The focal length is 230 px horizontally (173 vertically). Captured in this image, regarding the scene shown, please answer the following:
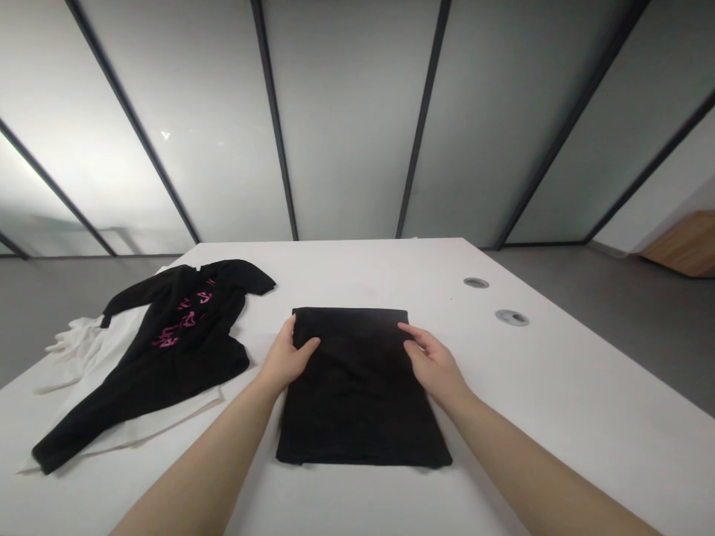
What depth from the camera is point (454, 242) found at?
1.055m

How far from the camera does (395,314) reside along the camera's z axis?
0.488 m

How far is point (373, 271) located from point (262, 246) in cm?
50.3

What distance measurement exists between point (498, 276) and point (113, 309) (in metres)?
1.127

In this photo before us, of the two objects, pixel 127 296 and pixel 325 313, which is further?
pixel 127 296

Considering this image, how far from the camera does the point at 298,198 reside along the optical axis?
81.37 inches

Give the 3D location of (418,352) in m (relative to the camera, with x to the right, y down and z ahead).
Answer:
(0.101, 0.193, 0.415)

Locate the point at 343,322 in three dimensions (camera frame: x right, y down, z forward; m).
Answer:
(-0.029, 0.147, 0.472)

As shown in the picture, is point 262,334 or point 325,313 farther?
point 262,334

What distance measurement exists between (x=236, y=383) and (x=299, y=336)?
16.5 centimetres

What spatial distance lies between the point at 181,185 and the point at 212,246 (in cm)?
152.0

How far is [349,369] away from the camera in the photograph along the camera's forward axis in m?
0.431

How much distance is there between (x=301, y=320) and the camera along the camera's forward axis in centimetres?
46.1

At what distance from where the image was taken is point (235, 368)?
0.429 meters

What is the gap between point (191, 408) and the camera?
0.353 m

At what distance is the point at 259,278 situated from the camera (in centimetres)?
71.4

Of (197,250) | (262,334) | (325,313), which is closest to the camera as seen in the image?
(325,313)

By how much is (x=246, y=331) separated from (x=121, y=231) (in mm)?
3024

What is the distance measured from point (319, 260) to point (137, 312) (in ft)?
1.853

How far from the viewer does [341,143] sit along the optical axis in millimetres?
1745

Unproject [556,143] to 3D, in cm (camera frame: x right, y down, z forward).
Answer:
(144.1, -121.7, 194.8)

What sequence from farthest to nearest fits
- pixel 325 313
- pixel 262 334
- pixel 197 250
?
pixel 197 250
pixel 262 334
pixel 325 313

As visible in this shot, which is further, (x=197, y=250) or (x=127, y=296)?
(x=197, y=250)
